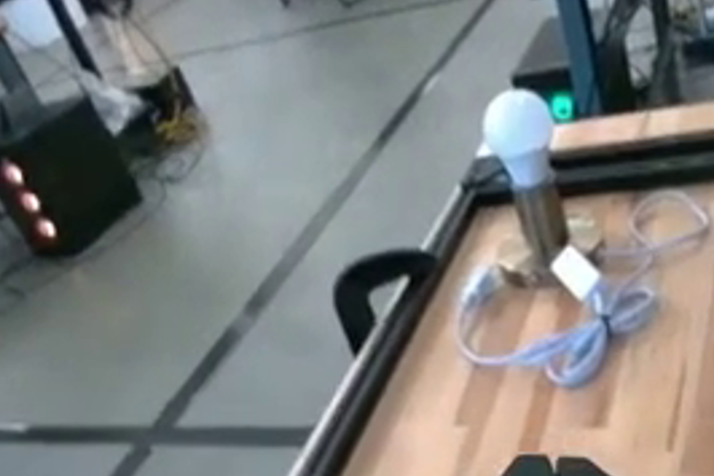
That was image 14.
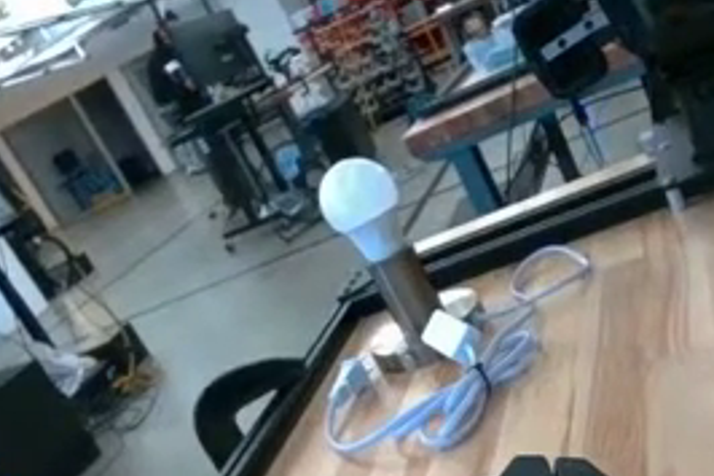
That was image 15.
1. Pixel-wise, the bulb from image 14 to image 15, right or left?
left
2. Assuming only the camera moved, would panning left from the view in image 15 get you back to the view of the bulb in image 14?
yes
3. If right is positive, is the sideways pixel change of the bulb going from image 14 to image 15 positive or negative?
negative
